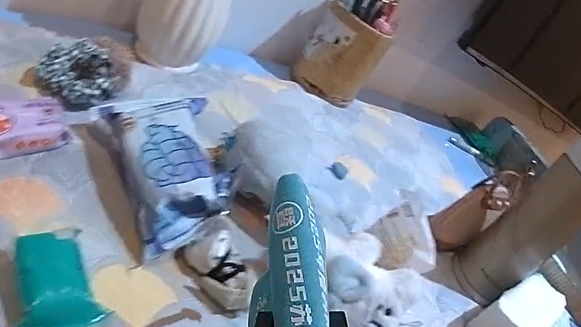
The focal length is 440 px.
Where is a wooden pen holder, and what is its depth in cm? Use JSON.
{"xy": [344, 47], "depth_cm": 49.4}
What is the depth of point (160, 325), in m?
0.229
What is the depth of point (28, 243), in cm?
18.9
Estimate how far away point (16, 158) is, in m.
0.244
